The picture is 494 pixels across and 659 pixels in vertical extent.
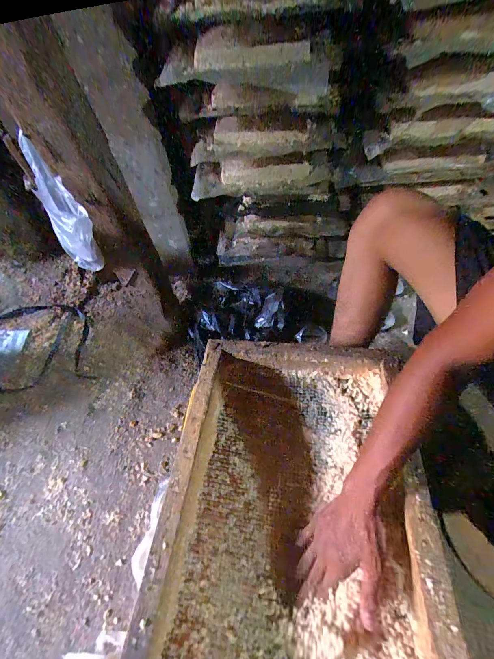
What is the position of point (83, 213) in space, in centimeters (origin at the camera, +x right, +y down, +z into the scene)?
(-30.2, -21.4, 55.1)

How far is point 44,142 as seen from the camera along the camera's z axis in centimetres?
50.0

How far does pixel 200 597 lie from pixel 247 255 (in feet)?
2.62

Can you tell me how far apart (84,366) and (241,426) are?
1.989 feet

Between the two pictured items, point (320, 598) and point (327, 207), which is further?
point (327, 207)

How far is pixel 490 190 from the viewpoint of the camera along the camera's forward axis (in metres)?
0.76

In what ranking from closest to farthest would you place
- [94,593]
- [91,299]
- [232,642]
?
[232,642]
[94,593]
[91,299]

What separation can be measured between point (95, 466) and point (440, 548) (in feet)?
2.39

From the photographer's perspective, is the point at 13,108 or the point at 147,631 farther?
the point at 13,108

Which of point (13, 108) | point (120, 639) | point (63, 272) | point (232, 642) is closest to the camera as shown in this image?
point (232, 642)

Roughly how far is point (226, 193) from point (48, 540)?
91.9 cm

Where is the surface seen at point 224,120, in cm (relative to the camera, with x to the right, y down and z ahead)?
(-4.8, -45.2, 64.5)

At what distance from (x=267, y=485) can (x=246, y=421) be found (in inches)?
4.69

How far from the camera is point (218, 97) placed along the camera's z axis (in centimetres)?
61.6

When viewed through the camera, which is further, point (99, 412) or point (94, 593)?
point (99, 412)

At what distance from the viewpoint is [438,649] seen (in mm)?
330

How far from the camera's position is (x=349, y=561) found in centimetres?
40.3

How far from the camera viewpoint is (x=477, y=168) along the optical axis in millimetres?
711

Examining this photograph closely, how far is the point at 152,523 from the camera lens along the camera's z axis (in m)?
0.64

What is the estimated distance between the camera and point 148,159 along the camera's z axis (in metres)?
0.74

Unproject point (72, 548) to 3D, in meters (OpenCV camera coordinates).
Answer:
(-0.377, 0.474, 0.645)

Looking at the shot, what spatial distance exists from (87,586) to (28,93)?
0.89 metres

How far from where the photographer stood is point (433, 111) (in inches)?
23.66
